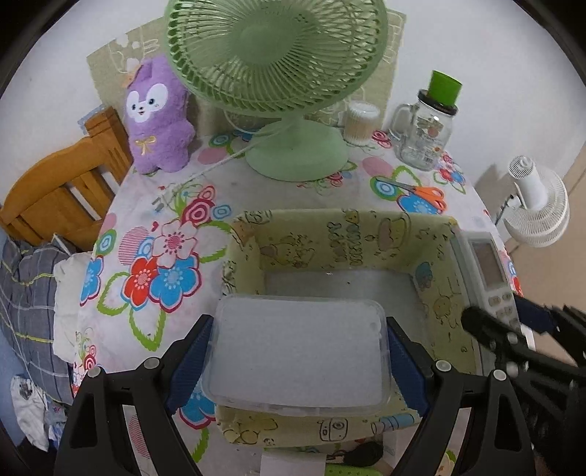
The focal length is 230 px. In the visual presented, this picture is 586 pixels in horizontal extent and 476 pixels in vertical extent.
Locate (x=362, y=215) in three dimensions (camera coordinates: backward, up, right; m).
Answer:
(-0.169, 0.032, 0.052)

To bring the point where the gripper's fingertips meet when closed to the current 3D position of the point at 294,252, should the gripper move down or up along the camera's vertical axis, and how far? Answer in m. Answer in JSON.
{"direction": "up", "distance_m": 0.038}

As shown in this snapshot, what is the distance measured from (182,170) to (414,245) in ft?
1.24

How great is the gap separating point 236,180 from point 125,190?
23.4 cm

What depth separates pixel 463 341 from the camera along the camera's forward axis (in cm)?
14.1

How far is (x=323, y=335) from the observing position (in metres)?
0.10

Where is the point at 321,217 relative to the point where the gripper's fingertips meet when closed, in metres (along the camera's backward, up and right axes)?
(-0.038, 0.064, 0.020)

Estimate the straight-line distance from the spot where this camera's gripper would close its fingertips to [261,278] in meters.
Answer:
0.09

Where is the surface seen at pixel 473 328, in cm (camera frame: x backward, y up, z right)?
(-10.4, -4.6, 11.3)

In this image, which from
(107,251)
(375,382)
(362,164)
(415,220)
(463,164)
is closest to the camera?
(375,382)

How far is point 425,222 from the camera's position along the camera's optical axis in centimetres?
17.3

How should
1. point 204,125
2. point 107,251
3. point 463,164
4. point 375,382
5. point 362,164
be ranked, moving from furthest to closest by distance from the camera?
1. point 463,164
2. point 204,125
3. point 362,164
4. point 107,251
5. point 375,382

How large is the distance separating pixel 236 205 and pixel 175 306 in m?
0.16

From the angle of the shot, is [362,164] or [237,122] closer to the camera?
[362,164]

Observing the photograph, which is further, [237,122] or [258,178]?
[237,122]

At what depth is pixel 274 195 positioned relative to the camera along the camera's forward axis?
308mm

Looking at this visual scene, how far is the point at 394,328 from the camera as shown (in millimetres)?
96

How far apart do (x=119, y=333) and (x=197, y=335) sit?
221mm

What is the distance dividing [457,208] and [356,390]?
0.37 metres

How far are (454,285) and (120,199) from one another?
508mm

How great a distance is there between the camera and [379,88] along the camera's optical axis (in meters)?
0.33

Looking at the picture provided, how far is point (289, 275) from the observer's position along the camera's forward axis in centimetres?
23.5

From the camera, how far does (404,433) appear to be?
0.505ft

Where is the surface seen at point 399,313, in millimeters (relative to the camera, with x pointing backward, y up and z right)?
(-212, -60, 109)

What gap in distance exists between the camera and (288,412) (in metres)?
0.08

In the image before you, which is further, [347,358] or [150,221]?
[150,221]

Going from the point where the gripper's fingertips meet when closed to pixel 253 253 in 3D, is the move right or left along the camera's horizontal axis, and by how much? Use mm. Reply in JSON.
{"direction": "left", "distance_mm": 34}
